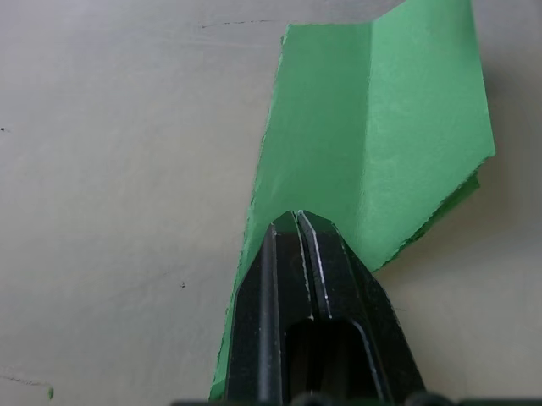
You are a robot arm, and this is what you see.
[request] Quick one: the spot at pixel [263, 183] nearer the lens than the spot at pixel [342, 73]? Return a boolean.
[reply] True
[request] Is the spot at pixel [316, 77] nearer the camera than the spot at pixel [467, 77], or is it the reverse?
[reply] Going with the spot at pixel [467, 77].
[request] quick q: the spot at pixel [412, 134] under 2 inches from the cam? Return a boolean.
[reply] False
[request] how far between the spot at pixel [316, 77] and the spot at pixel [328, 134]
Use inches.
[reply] I'd say 1.1 inches.
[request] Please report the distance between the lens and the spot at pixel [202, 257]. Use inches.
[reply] Estimated at 3.9 inches.
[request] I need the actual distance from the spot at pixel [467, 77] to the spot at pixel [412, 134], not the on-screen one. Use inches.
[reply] About 0.9 inches apart.
